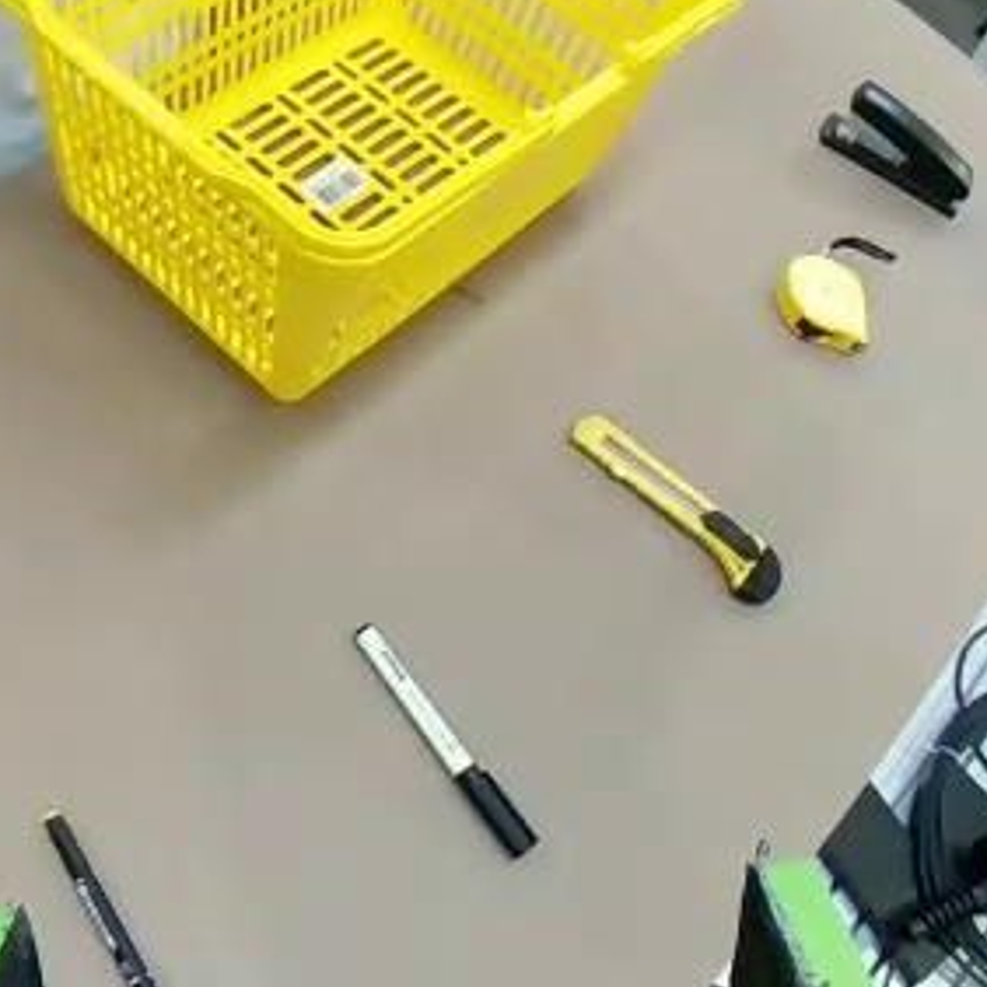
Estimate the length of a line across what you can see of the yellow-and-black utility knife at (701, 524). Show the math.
True size ≈ 14.6 cm
Opposite edges: (588, 418), (774, 593)
Size in pixels = √((774 - 588)² + (593 - 418)²) = 255 px
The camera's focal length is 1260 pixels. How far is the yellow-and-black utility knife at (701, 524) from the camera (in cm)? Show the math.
Distance = focal length × true size / size in pixels = 1260 × 14.6 / 255 = 72.1 cm
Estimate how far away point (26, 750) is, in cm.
58.6
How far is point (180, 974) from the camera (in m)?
0.556
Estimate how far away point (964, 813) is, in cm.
79.7
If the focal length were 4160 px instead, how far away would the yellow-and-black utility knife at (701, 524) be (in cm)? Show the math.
Distance = focal length × true size / size in pixels = 4160 × 14.6 / 255 = 238.2 cm
